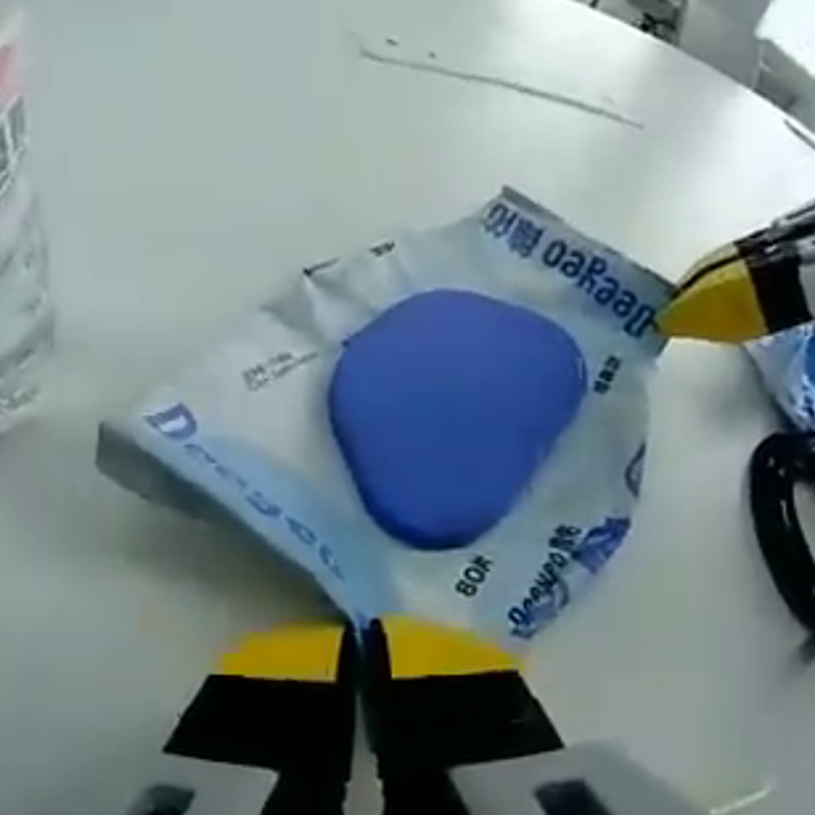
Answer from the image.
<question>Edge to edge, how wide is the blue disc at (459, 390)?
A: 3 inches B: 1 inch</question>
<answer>A: 3 inches</answer>
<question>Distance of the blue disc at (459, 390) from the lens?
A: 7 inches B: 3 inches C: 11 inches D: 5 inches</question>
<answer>A: 7 inches</answer>
